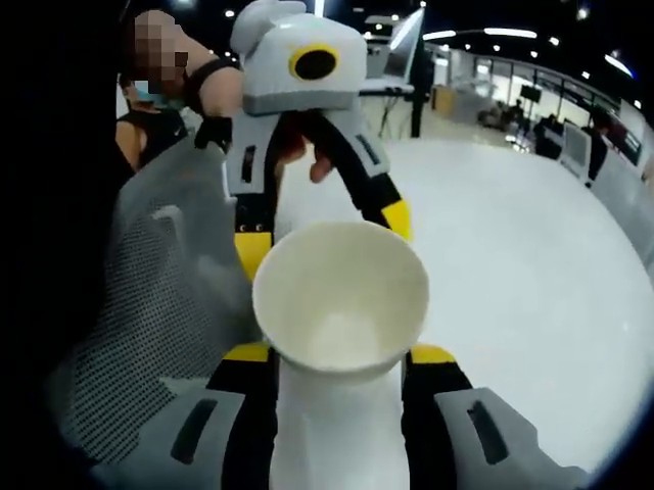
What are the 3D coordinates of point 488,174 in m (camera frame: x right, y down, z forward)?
(0.347, -0.172, 0.390)

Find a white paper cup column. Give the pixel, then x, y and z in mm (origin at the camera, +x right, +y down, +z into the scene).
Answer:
(340, 296), at (1, 27, 118)

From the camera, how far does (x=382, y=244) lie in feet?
0.35

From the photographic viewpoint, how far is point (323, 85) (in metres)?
0.10

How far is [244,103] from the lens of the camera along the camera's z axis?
10.2cm

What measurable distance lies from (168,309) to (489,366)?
286 millimetres

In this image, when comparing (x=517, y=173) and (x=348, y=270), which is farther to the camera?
(x=517, y=173)

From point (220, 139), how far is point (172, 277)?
123 mm

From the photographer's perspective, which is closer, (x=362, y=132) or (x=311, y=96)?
(x=311, y=96)

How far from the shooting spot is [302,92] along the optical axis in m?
0.10

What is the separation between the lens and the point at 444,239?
0.25 meters

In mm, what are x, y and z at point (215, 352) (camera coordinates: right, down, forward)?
(-112, 95, 158)

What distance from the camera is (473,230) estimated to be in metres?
0.26

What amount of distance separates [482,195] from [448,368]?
365 millimetres

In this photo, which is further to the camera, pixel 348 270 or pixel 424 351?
pixel 348 270

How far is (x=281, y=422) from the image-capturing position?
12.6 cm

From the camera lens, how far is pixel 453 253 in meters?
0.24

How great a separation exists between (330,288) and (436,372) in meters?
0.07
